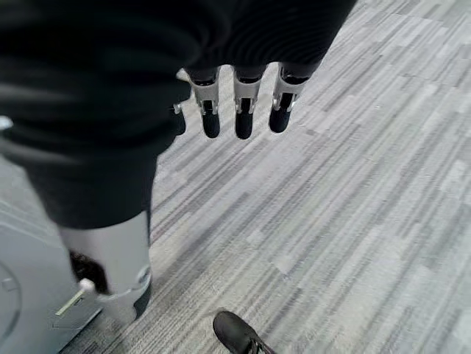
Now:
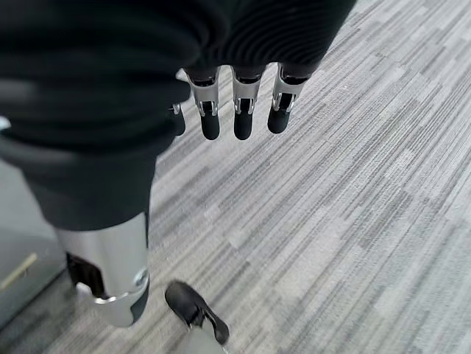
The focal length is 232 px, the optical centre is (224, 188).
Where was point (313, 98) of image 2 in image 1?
[346, 120]
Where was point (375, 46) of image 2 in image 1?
[401, 67]
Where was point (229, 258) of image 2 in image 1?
[278, 285]
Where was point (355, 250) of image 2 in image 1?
[421, 271]
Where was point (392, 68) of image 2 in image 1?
[424, 85]
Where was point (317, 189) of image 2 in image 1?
[366, 208]
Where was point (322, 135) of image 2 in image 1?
[362, 154]
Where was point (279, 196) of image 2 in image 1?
[324, 217]
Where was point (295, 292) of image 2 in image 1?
[358, 321]
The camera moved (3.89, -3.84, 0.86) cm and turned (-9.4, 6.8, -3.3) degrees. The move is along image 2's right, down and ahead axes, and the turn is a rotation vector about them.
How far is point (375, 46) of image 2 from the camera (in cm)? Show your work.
Same point in image 1: (401, 67)
Lens distortion: small
Without the rotation = (401, 67) rotated by (9.4, -6.8, 3.3) degrees = (383, 37)
Parallax in y = 37 - 46 = -9 px, too small to triangulate
Depth by eye ≈ 88.5 cm
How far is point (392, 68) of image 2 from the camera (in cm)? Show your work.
Same point in image 1: (424, 85)
Lens distortion: small
Without the rotation = (424, 85) rotated by (9.4, -6.8, 3.3) degrees = (400, 59)
Parallax in y = 59 - 68 = -9 px, too small to triangulate
Depth by eye ≈ 83.2 cm
